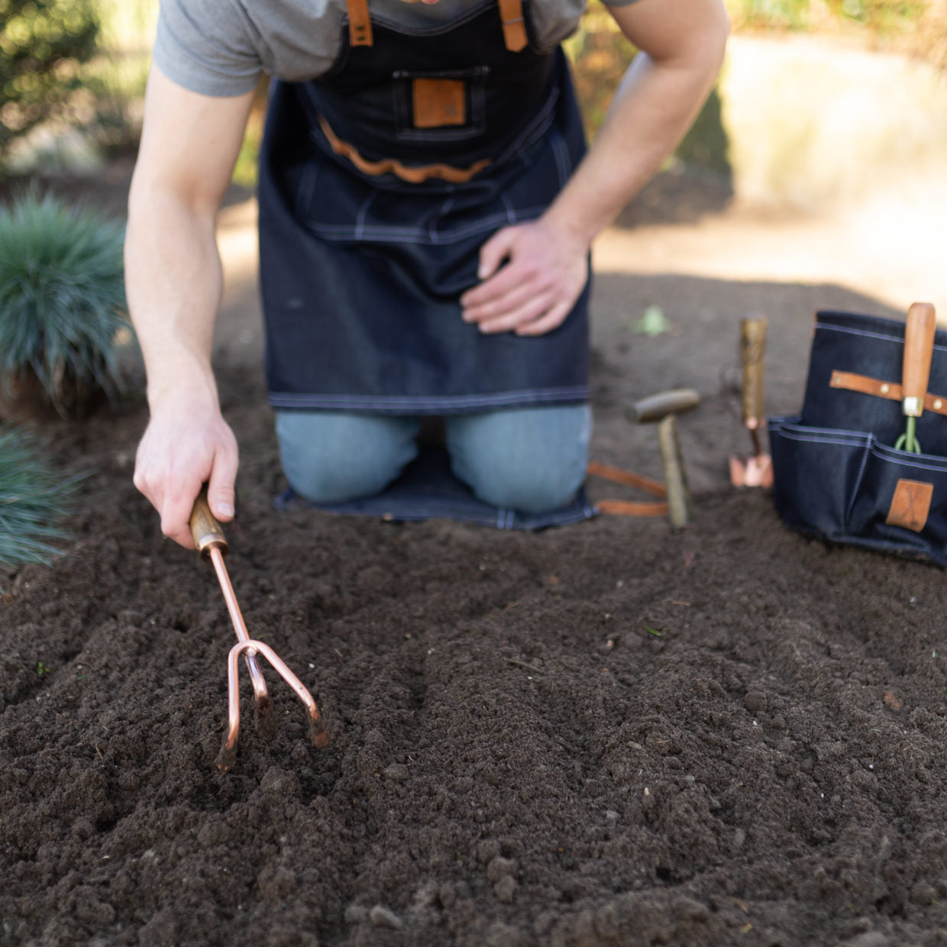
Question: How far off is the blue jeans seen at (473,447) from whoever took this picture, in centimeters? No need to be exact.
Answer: 153 cm from the camera.

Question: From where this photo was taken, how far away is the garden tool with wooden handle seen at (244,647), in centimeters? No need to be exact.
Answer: Close to 103 cm.

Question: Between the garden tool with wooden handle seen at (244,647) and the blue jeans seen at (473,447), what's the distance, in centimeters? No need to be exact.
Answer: Approximately 57 cm.

